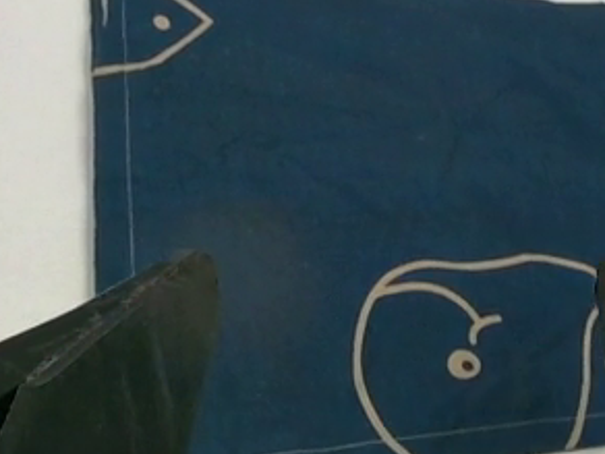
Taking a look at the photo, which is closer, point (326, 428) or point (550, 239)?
point (326, 428)

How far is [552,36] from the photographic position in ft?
2.048

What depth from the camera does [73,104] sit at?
0.485 m

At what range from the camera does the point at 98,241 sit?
443 mm

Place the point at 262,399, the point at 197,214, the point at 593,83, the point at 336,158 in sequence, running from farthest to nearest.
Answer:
the point at 593,83 → the point at 336,158 → the point at 197,214 → the point at 262,399

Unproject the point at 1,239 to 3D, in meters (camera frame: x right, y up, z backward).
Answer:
(-0.148, -0.005, -0.434)

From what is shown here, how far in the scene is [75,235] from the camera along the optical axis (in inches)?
17.49

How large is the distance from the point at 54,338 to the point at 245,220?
1.193 ft

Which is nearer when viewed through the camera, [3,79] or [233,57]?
[3,79]

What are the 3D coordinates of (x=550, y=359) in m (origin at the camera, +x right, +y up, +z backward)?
(0.148, -0.080, -0.475)

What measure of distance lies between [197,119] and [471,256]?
0.186m

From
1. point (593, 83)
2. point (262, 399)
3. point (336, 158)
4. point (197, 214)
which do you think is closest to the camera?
point (262, 399)

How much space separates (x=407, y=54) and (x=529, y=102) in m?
0.098

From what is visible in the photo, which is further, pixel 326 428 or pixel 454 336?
pixel 454 336

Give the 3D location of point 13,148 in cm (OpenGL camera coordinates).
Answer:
(-15.2, 4.3, -46.2)

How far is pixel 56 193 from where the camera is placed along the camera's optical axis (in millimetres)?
454

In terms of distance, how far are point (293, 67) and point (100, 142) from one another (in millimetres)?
136

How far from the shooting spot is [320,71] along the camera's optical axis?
0.542 meters

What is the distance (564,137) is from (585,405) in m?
0.202

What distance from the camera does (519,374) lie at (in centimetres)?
46.4

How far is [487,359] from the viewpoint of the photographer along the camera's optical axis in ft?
1.525

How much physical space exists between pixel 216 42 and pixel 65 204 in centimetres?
15.0

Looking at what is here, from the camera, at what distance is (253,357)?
43.2cm
